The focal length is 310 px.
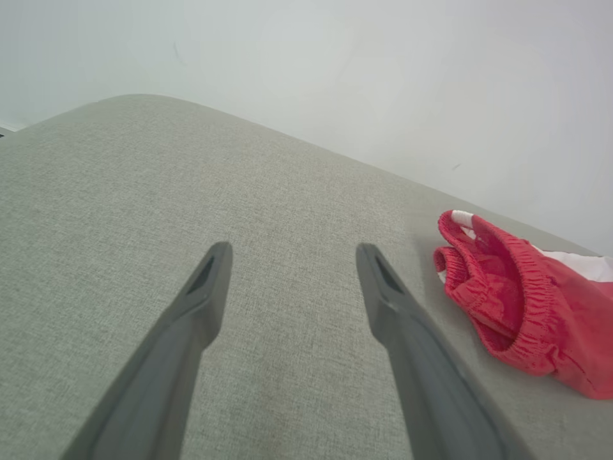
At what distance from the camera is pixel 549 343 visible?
0.203m

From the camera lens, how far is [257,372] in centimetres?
16.6

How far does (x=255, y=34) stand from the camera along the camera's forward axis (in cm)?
54.6

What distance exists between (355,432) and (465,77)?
58.9 centimetres

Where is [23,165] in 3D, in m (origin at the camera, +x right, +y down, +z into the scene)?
(-0.236, -0.055, 0.236)

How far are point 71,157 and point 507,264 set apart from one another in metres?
0.373

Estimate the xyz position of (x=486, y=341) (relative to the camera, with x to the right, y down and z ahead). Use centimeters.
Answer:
(12.8, 7.9, 22.3)

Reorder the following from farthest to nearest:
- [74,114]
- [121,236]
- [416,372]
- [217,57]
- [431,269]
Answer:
[217,57]
[74,114]
[431,269]
[121,236]
[416,372]

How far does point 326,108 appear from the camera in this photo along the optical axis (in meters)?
0.600

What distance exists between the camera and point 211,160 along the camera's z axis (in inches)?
12.22

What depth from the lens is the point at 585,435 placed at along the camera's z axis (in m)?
0.200

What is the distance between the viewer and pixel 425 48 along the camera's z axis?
20.96 inches

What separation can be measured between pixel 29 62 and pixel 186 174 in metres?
0.660

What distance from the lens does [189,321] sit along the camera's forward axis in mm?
73

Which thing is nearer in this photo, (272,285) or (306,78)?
(272,285)

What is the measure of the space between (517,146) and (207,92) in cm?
59.9

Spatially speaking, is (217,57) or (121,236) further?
(217,57)
